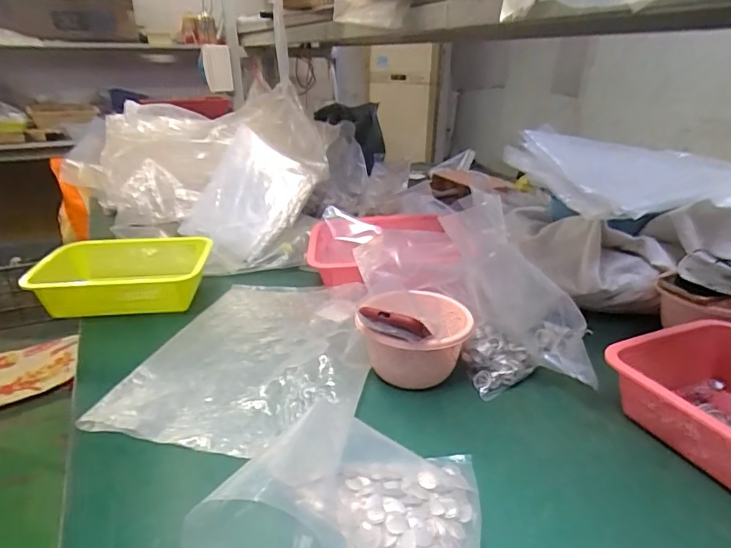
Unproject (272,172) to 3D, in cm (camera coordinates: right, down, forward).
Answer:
(-19.0, -20.8, 101.1)

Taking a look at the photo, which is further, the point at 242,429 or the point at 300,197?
the point at 300,197

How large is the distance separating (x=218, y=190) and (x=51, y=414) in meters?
1.195

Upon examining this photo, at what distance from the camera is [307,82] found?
4.444ft

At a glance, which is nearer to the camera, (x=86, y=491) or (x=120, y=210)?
(x=86, y=491)

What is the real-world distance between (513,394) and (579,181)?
1.333 feet

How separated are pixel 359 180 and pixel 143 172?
0.492 m

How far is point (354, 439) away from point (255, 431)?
116mm

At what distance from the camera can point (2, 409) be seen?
1696mm

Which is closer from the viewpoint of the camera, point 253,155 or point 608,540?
point 608,540

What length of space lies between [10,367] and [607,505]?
216.2 cm

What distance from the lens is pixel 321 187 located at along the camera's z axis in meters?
1.228

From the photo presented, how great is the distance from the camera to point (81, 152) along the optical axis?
129.2cm

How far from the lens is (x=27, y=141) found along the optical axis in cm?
240.8

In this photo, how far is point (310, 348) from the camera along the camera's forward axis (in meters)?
0.710

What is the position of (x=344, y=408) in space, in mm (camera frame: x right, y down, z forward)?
(-25, 159, 583)

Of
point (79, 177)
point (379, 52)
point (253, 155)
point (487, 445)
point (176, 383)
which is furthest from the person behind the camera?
point (379, 52)

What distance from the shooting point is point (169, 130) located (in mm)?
1237

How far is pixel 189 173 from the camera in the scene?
1.142 meters

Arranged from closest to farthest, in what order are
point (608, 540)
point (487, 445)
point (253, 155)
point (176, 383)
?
1. point (608, 540)
2. point (487, 445)
3. point (176, 383)
4. point (253, 155)

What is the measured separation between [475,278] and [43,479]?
1423 mm

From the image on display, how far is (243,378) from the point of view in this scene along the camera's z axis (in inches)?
25.95

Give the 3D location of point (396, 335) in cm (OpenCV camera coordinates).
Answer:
(3.7, 7.2, 57.7)
